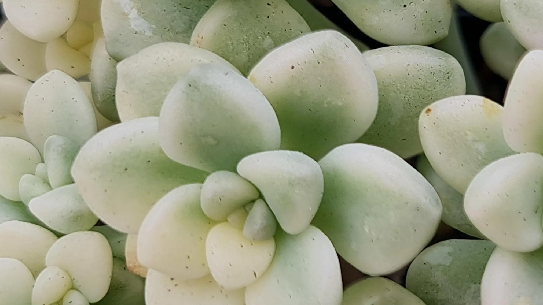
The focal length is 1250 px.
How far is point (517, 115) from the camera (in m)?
0.169
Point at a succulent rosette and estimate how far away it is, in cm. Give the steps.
Location: (254, 188)
Edge pixels: (77, 156), (437, 223)
Span in pixels = √((437 - 77)² + (223 - 156)²) = 366 px
Physical span ≈ 5.0 cm
Depth = focal length × physical span / span in pixels = 1250 × 5.0 / 366 = 17.1 cm
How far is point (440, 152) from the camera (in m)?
0.173
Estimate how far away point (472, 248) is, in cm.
18.6
